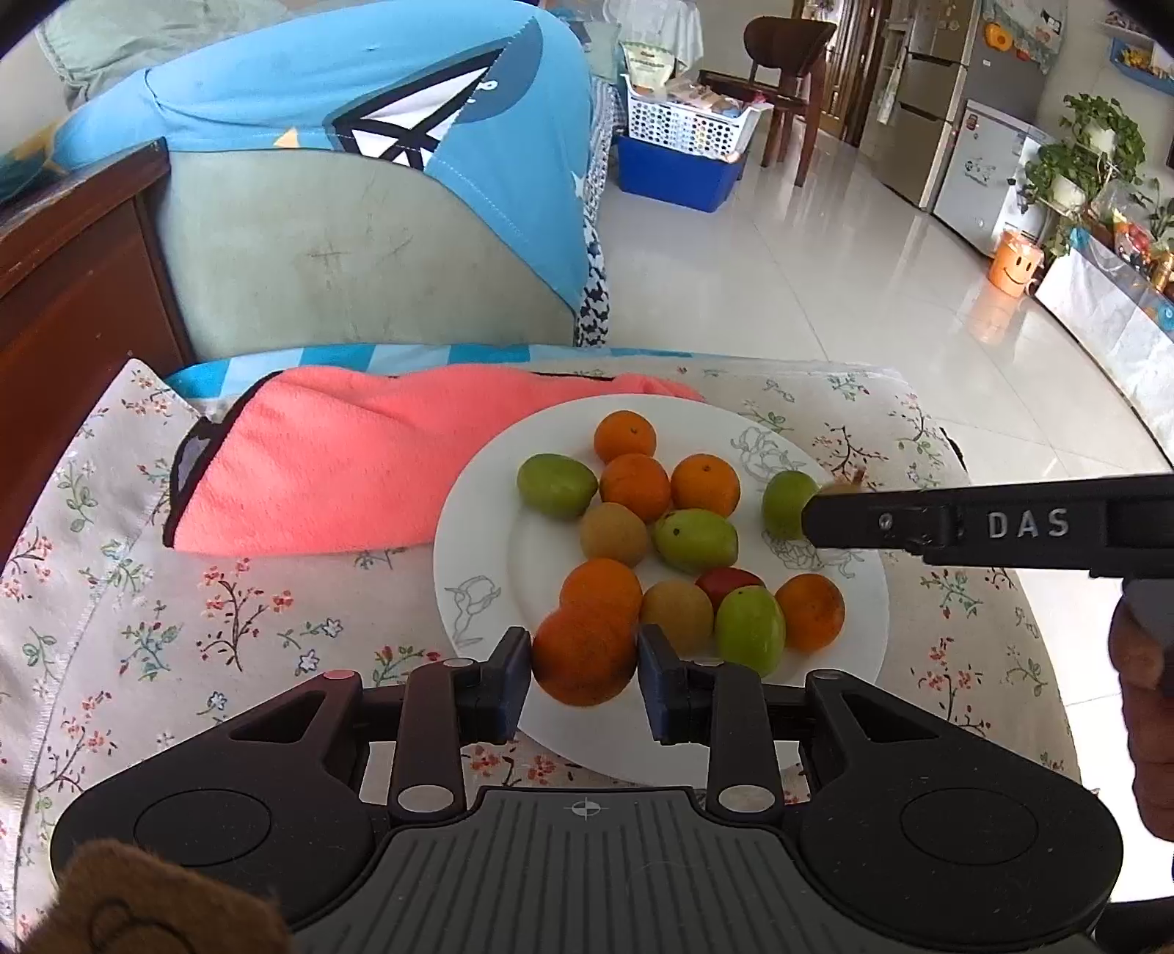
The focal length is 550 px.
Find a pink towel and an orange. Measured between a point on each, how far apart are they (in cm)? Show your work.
Pink towel: at (323, 459), depth ~ 23.9 cm
Orange: at (703, 481), depth ~ 24.3 cm
Offset in the image plane ~ 17.8 cm
Depth offset = 24.3 - 23.9 = 0.4 cm
Distance = sqrt(offset in the image plane**2 + depth offset**2) = sqrt(17.8**2 + 0.4**2) = 17.8 cm
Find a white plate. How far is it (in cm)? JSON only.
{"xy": [503, 561], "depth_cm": 22.7}
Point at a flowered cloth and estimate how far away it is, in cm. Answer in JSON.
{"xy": [132, 643], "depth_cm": 18.8}
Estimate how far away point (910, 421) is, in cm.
34.4
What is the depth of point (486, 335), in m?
0.369
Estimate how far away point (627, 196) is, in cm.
154.7
